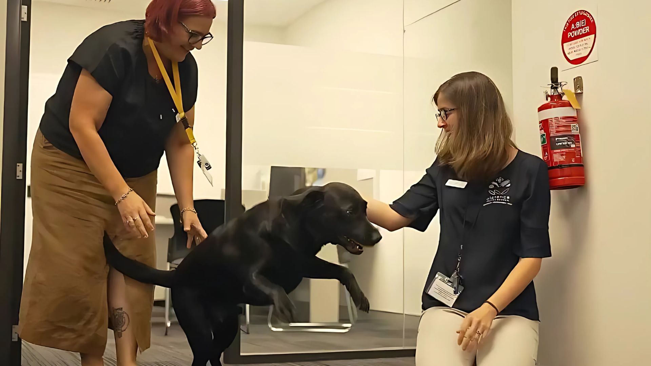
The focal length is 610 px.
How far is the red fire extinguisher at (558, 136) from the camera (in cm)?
186.1
